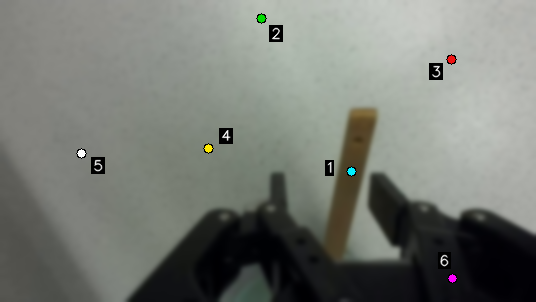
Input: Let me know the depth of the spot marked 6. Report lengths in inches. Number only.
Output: 3.1
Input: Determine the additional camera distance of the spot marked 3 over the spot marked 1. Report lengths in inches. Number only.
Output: 4.4
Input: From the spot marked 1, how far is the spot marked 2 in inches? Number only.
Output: 7.8
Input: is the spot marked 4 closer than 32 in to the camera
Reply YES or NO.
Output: YES
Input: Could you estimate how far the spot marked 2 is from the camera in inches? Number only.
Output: 11.5
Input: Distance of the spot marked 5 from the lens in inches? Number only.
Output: 14.0
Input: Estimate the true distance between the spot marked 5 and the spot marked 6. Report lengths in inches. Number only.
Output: 15.1
